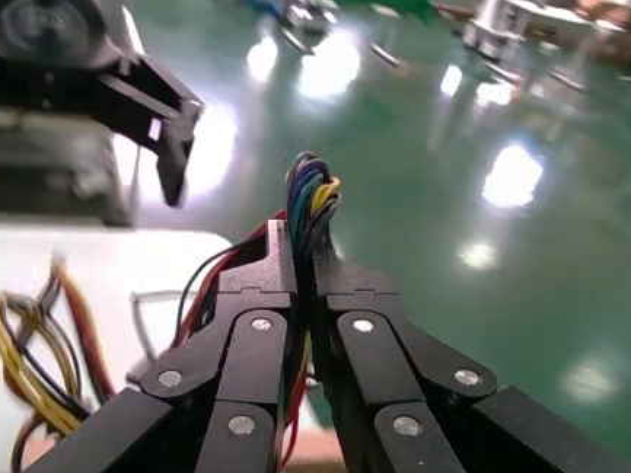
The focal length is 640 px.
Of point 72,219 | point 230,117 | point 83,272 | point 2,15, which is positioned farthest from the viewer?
point 230,117

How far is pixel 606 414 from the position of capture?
240.5 centimetres

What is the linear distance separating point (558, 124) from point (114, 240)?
4.996 m

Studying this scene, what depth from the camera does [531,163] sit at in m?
4.463

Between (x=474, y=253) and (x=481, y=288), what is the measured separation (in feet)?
0.993

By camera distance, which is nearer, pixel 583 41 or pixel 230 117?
pixel 230 117

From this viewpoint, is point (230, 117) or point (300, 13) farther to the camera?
point (300, 13)

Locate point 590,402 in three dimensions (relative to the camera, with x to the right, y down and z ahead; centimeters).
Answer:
(101.3, 61.7, 244.9)

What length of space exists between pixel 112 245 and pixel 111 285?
0.392ft

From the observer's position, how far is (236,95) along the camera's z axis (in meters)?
4.237

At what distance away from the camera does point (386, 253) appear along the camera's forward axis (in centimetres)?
298.9

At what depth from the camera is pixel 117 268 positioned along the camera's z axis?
3.496 feet

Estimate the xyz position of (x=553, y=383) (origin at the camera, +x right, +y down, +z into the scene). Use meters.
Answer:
(0.890, 0.557, 2.486)

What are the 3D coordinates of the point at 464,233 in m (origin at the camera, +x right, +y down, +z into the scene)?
(0.752, -0.014, 3.346)

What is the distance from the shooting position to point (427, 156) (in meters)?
4.110

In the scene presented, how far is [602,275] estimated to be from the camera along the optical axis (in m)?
3.332

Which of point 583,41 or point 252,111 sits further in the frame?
point 583,41

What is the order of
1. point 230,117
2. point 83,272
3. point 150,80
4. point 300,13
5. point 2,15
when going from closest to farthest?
point 2,15 < point 150,80 < point 83,272 < point 230,117 < point 300,13

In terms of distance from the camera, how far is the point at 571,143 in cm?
505.6

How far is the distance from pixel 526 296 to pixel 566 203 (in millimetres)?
1252

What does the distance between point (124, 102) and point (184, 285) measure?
2.499 feet

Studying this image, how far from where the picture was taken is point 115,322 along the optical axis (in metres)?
0.954

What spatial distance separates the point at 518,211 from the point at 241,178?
1.625m
